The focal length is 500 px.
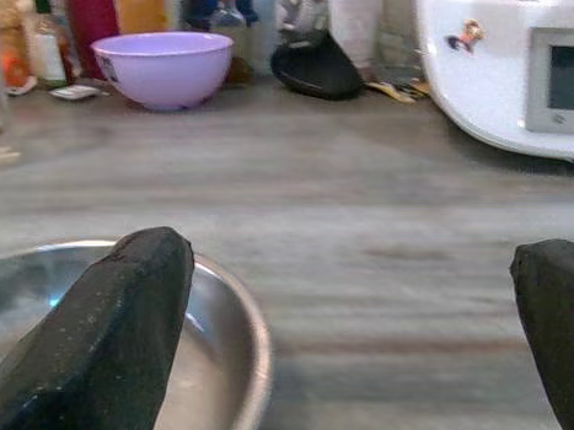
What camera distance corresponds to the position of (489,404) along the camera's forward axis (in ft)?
0.569

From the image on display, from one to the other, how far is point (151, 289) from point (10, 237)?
0.826 feet

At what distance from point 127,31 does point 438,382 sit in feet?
1.780

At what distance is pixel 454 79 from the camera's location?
369 millimetres

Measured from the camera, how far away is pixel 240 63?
1.958 ft

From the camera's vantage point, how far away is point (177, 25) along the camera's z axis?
606mm

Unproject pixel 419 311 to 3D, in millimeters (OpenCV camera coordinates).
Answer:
(60, 43, 222)

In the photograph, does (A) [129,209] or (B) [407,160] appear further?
(B) [407,160]

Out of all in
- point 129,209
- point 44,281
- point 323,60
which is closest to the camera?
point 44,281

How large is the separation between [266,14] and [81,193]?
0.368 m

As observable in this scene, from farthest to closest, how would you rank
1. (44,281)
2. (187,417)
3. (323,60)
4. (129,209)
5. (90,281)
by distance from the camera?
(323,60) > (129,209) > (44,281) > (187,417) > (90,281)

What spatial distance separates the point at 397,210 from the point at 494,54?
154 mm

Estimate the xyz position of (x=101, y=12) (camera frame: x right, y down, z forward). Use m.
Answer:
(-0.214, -0.233, 0.586)

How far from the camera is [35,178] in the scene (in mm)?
369

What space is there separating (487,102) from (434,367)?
23.7 cm

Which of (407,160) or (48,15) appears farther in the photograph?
(48,15)

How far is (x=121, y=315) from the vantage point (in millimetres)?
68

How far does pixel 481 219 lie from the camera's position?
299mm

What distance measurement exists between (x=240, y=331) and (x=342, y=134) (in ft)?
0.968

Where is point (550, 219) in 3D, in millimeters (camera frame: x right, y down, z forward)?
(160, 3, 297)

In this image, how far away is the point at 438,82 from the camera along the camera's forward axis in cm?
37.3

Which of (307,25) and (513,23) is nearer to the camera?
(513,23)

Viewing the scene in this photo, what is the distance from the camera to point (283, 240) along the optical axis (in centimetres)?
28.1
